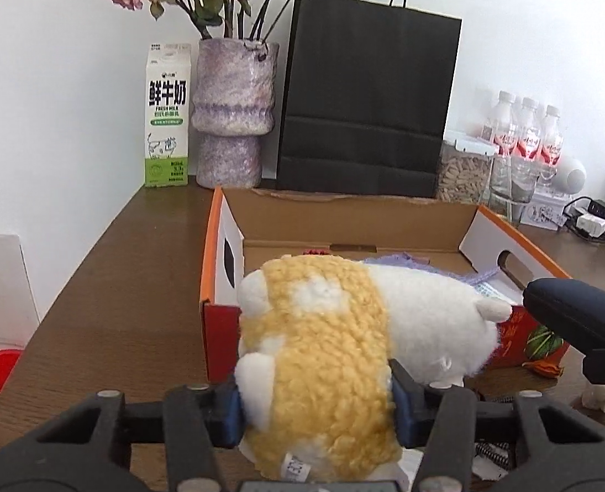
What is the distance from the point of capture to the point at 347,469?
105mm

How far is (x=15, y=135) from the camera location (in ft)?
2.218

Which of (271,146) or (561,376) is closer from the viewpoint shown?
(561,376)

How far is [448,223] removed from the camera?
1.655 ft

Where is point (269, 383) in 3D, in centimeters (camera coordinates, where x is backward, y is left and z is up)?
(-11.2, 1.0, -3.9)

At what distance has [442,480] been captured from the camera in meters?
0.058

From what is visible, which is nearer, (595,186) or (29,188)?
(29,188)

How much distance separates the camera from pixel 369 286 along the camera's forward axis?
14.7 centimetres

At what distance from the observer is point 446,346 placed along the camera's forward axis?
0.154 meters

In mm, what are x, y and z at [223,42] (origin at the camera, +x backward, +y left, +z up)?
(-540, 116, 294)

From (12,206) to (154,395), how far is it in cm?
73.6

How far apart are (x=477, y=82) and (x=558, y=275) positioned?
49.6 centimetres

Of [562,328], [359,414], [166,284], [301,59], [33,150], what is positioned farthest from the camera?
[33,150]

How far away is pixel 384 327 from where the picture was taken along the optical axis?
0.449 feet

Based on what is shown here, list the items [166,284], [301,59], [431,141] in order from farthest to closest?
[431,141] → [301,59] → [166,284]

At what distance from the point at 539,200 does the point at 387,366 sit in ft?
2.254

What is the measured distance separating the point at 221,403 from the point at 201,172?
1.951ft

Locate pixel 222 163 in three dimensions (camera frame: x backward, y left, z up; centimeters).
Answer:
(-63.7, 12.6, 13.0)

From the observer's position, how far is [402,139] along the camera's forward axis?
62.9 centimetres

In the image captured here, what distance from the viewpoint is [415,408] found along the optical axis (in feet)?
0.324

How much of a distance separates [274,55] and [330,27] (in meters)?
0.096

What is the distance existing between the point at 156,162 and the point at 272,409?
1.962ft

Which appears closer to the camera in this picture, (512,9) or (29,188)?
(512,9)
